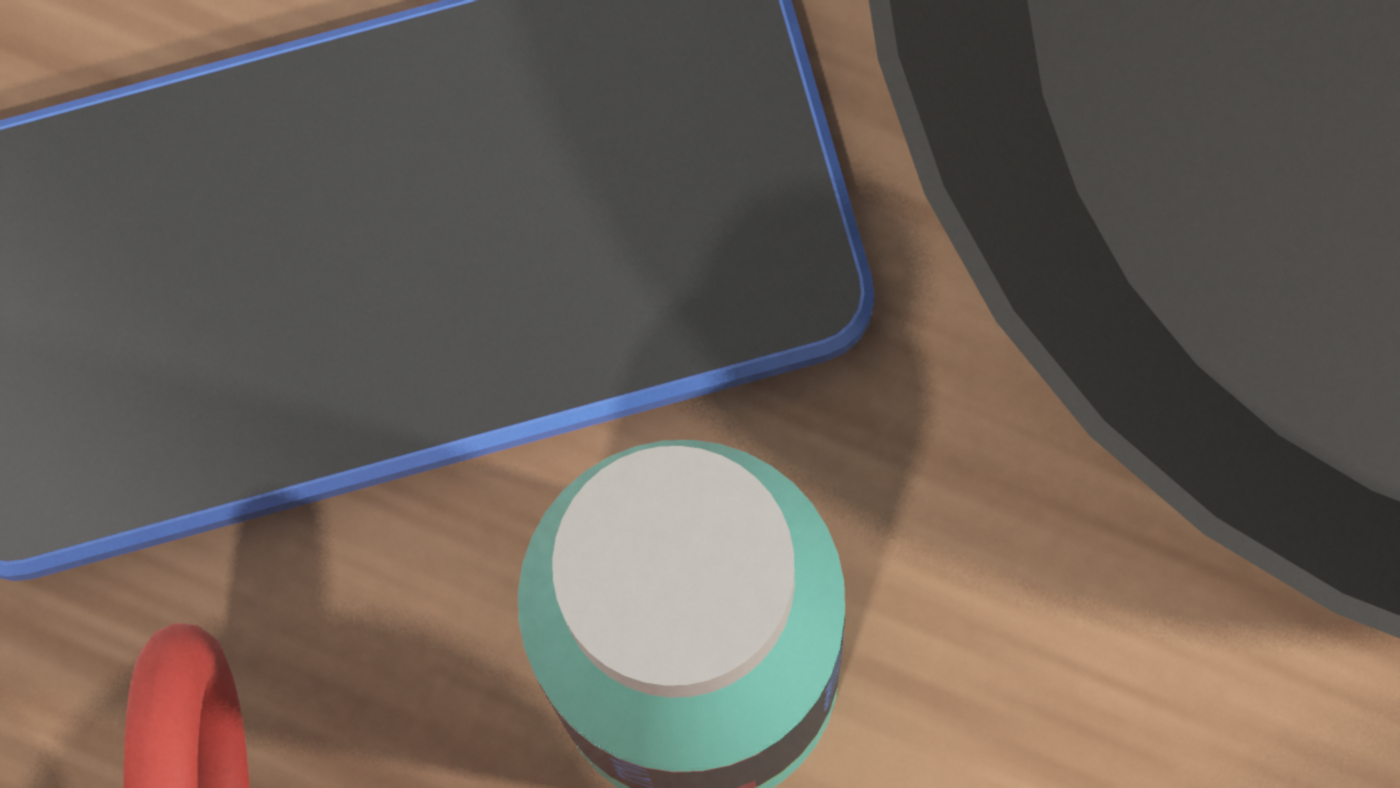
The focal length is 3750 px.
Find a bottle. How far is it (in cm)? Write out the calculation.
Pixel: (685, 617)
Opposite edges: (518, 614), (844, 614)
Span in pixels = 844 - 518 = 326 px
Real span ≈ 4.3 cm
Distance = focal length × real span / span in pixels = 3750 × 4.3 / 326 = 49.5 cm
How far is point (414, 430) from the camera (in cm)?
56.6
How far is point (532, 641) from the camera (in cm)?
49.1
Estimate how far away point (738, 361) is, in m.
0.566
